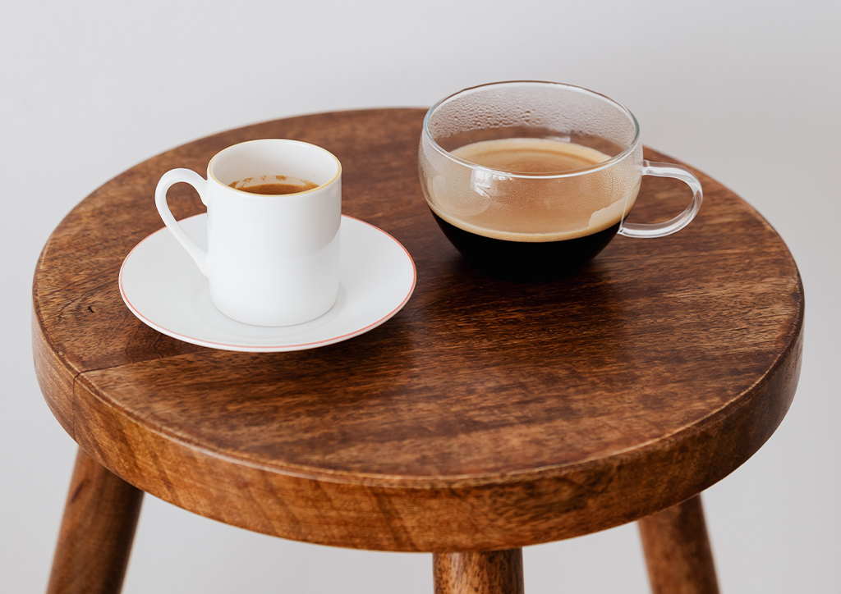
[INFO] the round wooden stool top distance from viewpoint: 528 millimetres
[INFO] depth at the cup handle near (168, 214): 542 millimetres
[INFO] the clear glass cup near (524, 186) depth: 545 millimetres
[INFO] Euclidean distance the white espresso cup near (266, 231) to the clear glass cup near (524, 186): 109 millimetres
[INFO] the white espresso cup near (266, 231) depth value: 517 millimetres
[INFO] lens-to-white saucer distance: 528 millimetres
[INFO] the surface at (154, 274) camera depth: 554 millimetres
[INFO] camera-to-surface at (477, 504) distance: 475 millimetres
